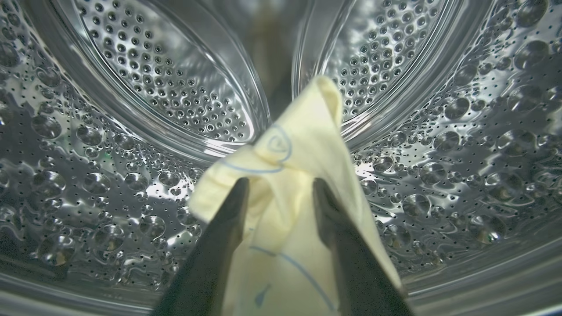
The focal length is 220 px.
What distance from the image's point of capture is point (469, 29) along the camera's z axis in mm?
236

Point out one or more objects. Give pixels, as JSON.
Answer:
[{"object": "cream-yellow garment", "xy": [308, 131]}]

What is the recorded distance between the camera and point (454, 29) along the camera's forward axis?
0.245 meters
